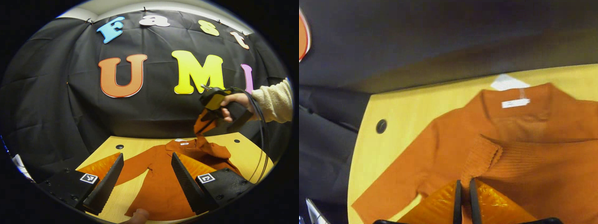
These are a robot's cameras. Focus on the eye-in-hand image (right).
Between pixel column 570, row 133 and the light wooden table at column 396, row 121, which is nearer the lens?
Closer: pixel column 570, row 133
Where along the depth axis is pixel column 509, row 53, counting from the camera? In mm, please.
It's 283 millimetres away.
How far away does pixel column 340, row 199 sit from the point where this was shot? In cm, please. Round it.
Estimated at 86 centimetres.
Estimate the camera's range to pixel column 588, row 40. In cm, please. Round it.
Somewhere near 20 centimetres.
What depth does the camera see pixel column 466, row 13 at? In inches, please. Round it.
Pixel column 466, row 13 sits about 7 inches away.
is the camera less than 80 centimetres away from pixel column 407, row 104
yes
